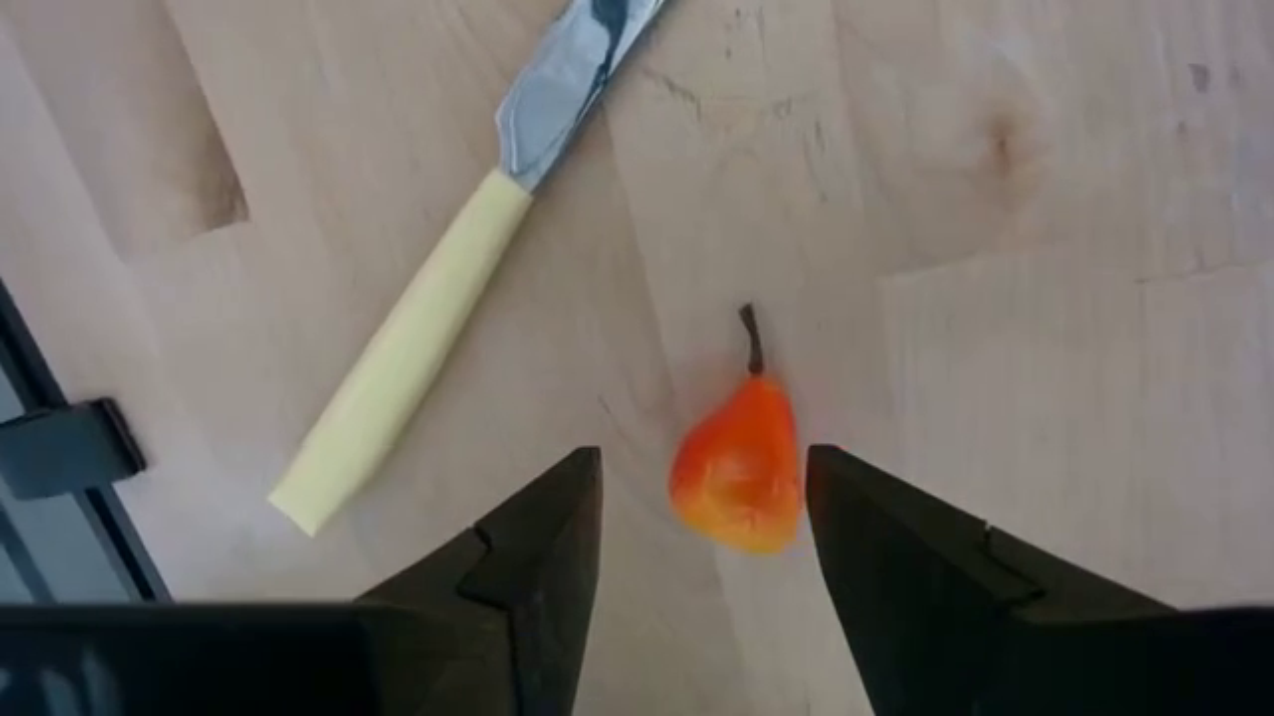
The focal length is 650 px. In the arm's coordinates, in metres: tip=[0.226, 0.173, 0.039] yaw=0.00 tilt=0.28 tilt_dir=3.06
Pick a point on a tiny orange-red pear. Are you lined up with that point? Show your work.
Tiny orange-red pear: pixel (741, 462)
Spot straight below the gripper: (728, 406)
Error right in the picture ~ 0.004 m
Error up in the picture ~ -0.007 m
Picture right, in the arm's axes = (cos(yaw), sin(yaw)) = (cos(0.00), sin(0.00)) = (1.000, 0.000)
Picture up, in the arm's axes = (-sin(yaw), cos(yaw)) = (0.000, 1.000)
Move = error right * picture right + error up * picture up = 0.004 * (1.000, 0.000) + (-0.007) * (0.000, 1.000) = (0.004, -0.007) m
Goal = tip + move = (0.226, 0.173) + (0.004, -0.007) = (0.230, 0.166) m
Distance to move = sqrt(0.004**2 + (-0.007)**2) = 0.008 m
Lined up (within 0.02 m)? 0.008 < 0.02, so yes
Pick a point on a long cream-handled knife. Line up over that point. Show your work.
Long cream-handled knife: pixel (456, 269)
Spot straight below the gripper: (728, 406)
Error right in the picture ~ -0.061 m
Error up in the picture ~ 0.026 m
Picture right, in the arm's axes = (cos(yaw), sin(yaw)) = (cos(0.00), sin(0.00)) = (1.000, 0.000)
Picture up, in the arm's axes = (-sin(yaw), cos(yaw)) = (0.000, 1.000)
Move = error right * picture right + error up * picture up = -0.061 * (1.000, 0.000) + 0.026 * (0.000, 1.000) = (-0.061, 0.026) m
Goal = tip + move = (0.226, 0.173) + (-0.061, 0.026) = (0.165, 0.199) m
Distance to move = sqrt((-0.061)**2 + 0.026**2) = 0.066 m
Lined up to begin with (within 0.02 m)? 0.066 >= 0.02, so no
